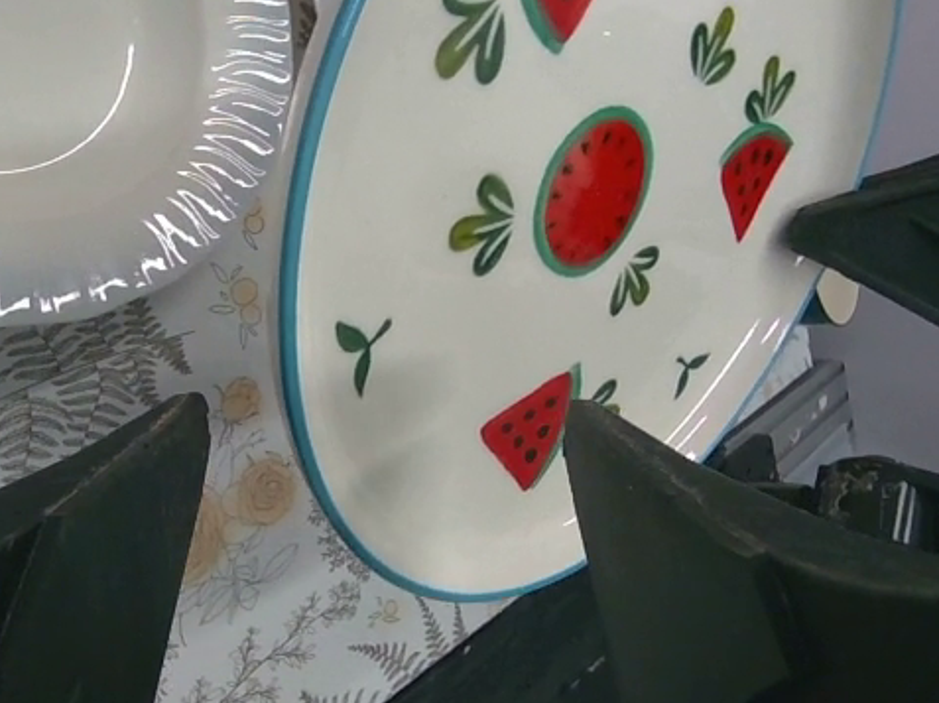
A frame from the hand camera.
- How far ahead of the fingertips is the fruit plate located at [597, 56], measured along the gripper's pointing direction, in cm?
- approx. 6.3 cm
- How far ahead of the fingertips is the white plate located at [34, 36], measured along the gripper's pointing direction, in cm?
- approx. 15.6 cm
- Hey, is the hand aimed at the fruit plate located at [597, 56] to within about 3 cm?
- no
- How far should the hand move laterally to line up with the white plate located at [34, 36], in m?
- left by 0.120 m
